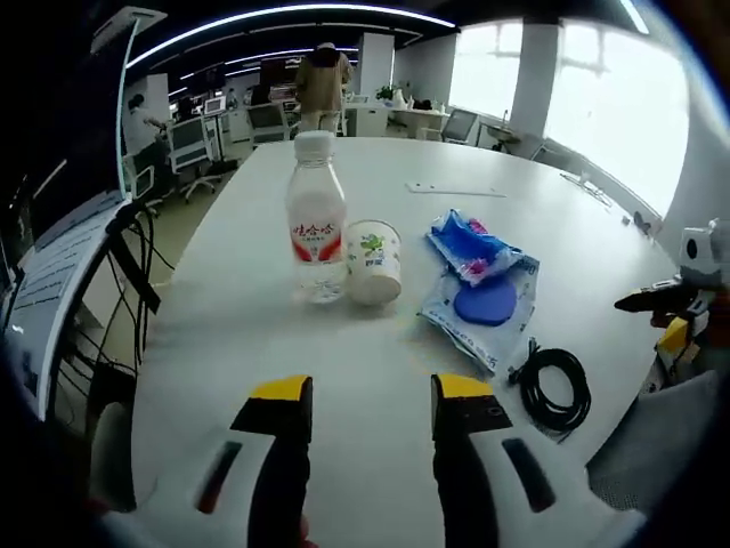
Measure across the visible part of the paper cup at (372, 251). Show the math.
Actual span ≈ 9.4 cm
Edges: (372, 220), (374, 304)
Apparent span = sqrt((374 - 372)^2 + (304 - 220)^2) = 84 px
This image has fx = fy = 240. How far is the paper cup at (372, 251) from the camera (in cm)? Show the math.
Distance = focal length * actual span / apparent span = 240 * 9.4 / 84 = 26.9 cm
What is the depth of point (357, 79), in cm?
435.7
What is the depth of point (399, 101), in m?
2.678
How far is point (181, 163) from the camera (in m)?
1.767
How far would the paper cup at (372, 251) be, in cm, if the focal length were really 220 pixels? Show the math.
Distance = focal length * actual span / apparent span = 220 * 9.4 / 84 = 24.6 cm
